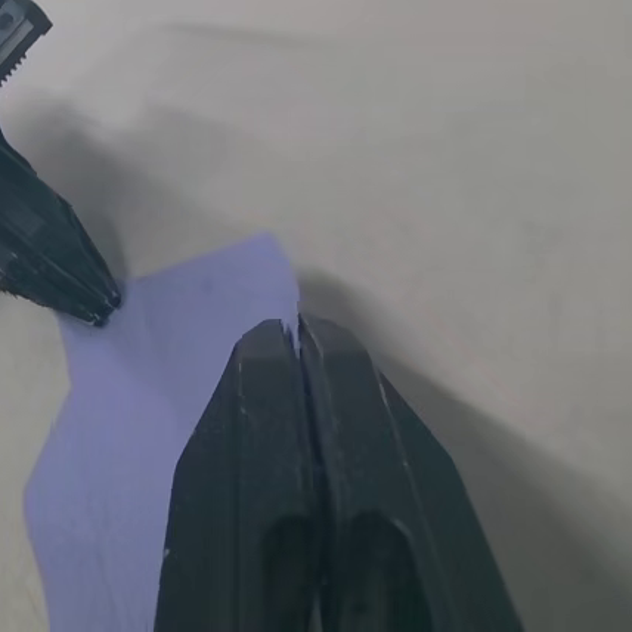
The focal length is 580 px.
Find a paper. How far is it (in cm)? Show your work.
Location: (148, 369)
Edges: (47, 602), (210, 255)
Size in pixels = sqrt((210 - 47)^2 + (602 - 255)^2) = 383 px
Actual size ≈ 8.2 cm
Distance = focal length * actual size / size in pixels = 580 * 8.2 / 383 = 12.4 cm
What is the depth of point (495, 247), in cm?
11.1
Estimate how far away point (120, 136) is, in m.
0.209
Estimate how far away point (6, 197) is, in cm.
16.6
